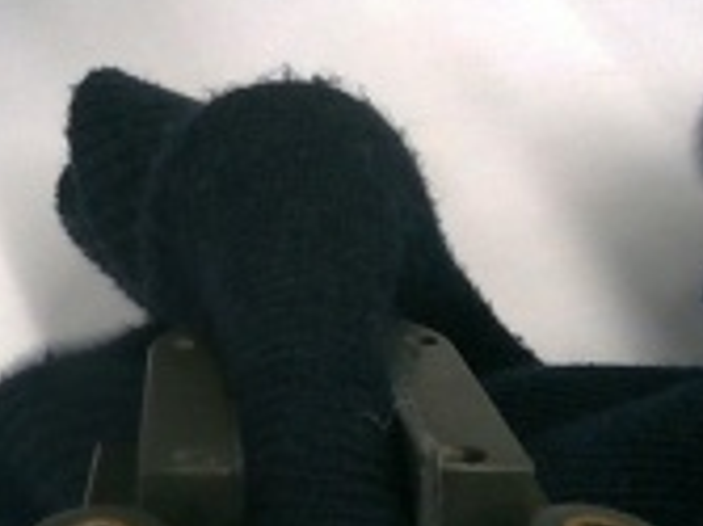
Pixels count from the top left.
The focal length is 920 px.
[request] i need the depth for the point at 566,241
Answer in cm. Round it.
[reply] about 19 cm
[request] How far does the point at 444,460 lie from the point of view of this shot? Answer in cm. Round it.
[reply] about 8 cm
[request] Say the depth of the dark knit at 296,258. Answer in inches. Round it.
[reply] about 4 in
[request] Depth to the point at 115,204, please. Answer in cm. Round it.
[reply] about 13 cm
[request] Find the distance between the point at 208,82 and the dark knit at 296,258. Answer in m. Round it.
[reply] about 0.12 m
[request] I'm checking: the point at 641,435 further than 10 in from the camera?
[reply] no
